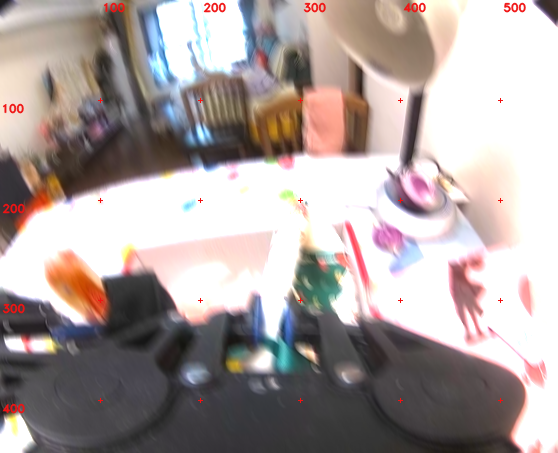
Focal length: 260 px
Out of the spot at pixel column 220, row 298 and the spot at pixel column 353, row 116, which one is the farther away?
spot at pixel column 353, row 116
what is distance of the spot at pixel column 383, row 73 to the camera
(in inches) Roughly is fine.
9
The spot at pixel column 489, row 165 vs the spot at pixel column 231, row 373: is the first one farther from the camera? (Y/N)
Y
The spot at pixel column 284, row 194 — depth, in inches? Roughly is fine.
20
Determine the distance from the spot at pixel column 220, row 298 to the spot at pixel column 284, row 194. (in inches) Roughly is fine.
12
